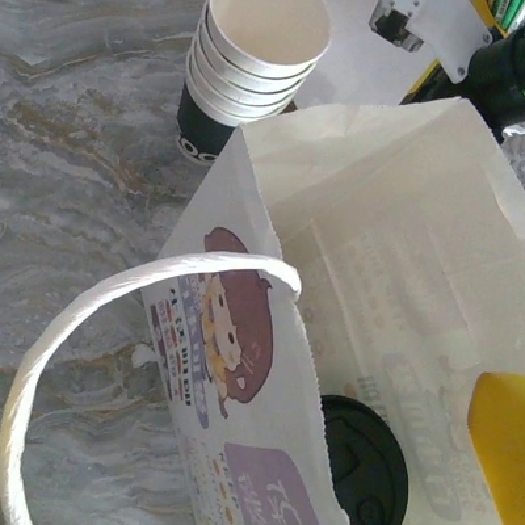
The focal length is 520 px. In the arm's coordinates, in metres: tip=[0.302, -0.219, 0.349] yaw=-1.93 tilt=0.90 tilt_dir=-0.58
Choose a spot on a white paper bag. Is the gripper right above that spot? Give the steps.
White paper bag: at (395, 225)
Going straight down, the gripper lands at: (91, 434)
Error right in the picture: about 0.143 m
Error up in the picture: about 0.105 m
Picture right, in the arm's axes = (cos(yaw), sin(yaw)) = (cos(-1.93), sin(-1.93)) = (-0.352, -0.936)
Picture up, in the arm's axes = (-sin(yaw), cos(yaw)) = (0.936, -0.352)
Move = error right * picture right + error up * picture up = 0.143 * (-0.352, -0.936) + 0.105 * (0.936, -0.352) = (0.048, -0.171) m
Target = tip + move = (0.302, -0.219) + (0.048, -0.171) = (0.350, -0.390) m
Distance to move = sqrt(0.048^2 + (-0.171)^2) = 0.178 m
Lined up (within 0.02 m)? 0.178 >= 0.02, so no
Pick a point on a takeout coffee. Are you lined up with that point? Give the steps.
Takeout coffee: at (364, 467)
Going straight down, the gripper lands at: (91, 434)
Error right in the picture: about 0.146 m
Error up in the picture: about -0.018 m
Picture right, in the arm's axes = (cos(yaw), sin(yaw)) = (cos(-1.93), sin(-1.93)) = (-0.352, -0.936)
Picture up, in the arm's axes = (-sin(yaw), cos(yaw)) = (0.936, -0.352)
Move = error right * picture right + error up * picture up = 0.146 * (-0.352, -0.936) + (-0.018) * (0.936, -0.352) = (-0.068, -0.130) m
Target = tip + move = (0.302, -0.219) + (-0.068, -0.130) = (0.234, -0.349) m
Distance to move = sqrt((-0.068)^2 + (-0.130)^2) = 0.147 m
Lined up (within 0.02 m)? 0.147 >= 0.02, so no
